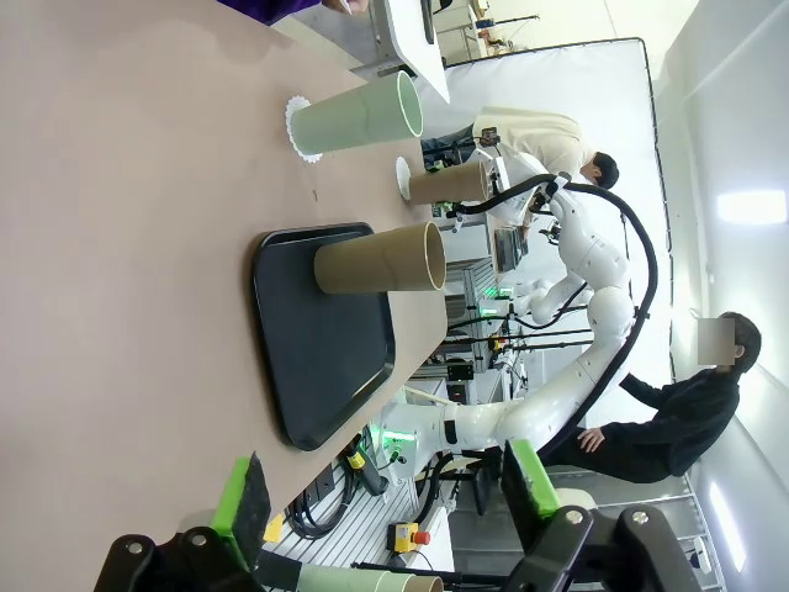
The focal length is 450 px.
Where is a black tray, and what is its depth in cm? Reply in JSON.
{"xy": [327, 344], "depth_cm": 59.4}
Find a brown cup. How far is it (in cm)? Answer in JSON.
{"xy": [401, 259], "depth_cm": 51.9}
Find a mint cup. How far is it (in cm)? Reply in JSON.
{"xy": [379, 111], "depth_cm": 50.0}
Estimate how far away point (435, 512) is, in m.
1.24
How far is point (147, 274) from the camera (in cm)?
33.3
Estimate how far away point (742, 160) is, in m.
2.38
